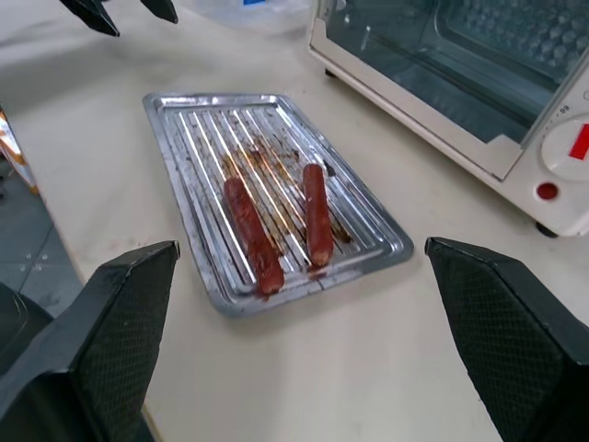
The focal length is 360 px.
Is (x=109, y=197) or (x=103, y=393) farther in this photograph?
(x=109, y=197)

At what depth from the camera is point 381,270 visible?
9.77 inches

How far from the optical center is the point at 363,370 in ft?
0.659

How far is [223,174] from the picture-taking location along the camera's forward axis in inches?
11.29

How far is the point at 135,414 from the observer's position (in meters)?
0.071

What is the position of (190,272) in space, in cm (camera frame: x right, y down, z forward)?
(-6.1, 3.2, 22.6)

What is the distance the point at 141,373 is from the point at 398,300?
19.2cm

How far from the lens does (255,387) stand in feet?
0.608

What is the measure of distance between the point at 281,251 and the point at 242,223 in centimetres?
3.2

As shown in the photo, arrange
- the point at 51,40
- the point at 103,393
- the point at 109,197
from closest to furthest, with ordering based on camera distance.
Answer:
the point at 103,393, the point at 109,197, the point at 51,40

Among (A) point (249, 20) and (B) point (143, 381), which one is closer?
(B) point (143, 381)

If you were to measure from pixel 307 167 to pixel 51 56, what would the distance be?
12.16 inches

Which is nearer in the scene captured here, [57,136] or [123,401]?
[123,401]

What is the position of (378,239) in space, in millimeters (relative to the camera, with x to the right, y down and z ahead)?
(65, 14, 265)

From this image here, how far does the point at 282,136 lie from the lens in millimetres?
339

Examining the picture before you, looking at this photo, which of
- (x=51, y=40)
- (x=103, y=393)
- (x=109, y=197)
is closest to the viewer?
(x=103, y=393)

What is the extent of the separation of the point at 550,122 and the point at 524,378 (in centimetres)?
26.3

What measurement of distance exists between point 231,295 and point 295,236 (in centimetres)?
6.7

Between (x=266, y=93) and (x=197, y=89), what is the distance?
7.2 cm

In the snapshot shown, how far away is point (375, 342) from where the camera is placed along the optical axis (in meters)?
0.213

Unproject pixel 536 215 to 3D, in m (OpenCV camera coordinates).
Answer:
(0.195, -0.003, 0.283)

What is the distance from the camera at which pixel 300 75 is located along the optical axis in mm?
442

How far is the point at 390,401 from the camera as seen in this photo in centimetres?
19.3
